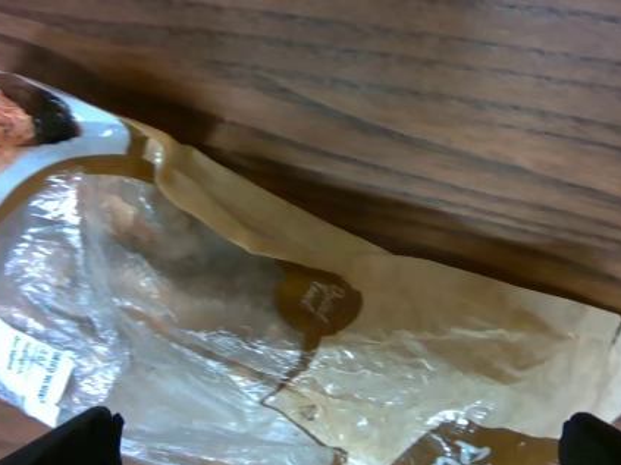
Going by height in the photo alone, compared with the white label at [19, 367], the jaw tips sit lower.
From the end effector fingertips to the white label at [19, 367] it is 10.8 centimetres.
